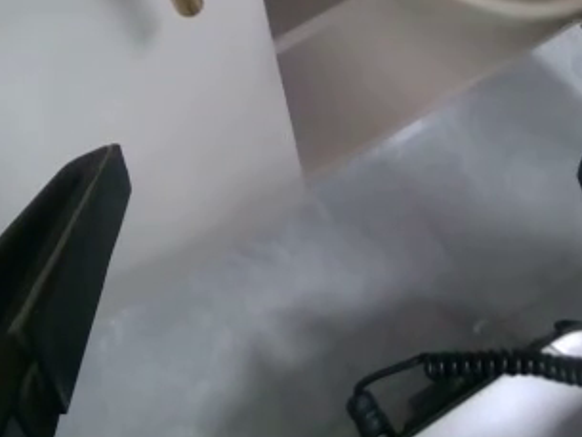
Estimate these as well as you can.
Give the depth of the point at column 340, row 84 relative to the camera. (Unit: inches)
27.7 in
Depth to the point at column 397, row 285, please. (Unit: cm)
75.3 cm
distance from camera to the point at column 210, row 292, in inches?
29.7 in
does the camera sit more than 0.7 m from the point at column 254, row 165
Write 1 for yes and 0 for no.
0
